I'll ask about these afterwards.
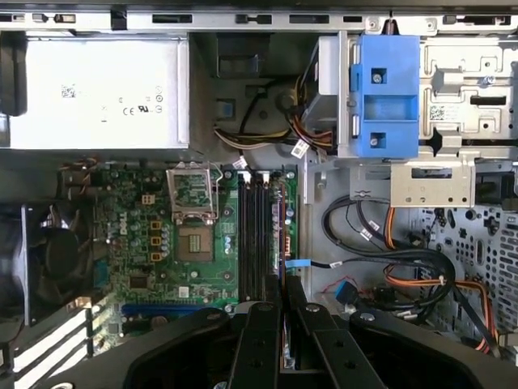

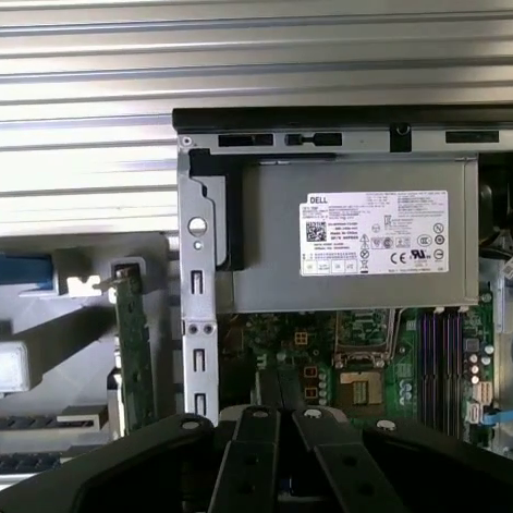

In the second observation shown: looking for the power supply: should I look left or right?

right

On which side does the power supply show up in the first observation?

left

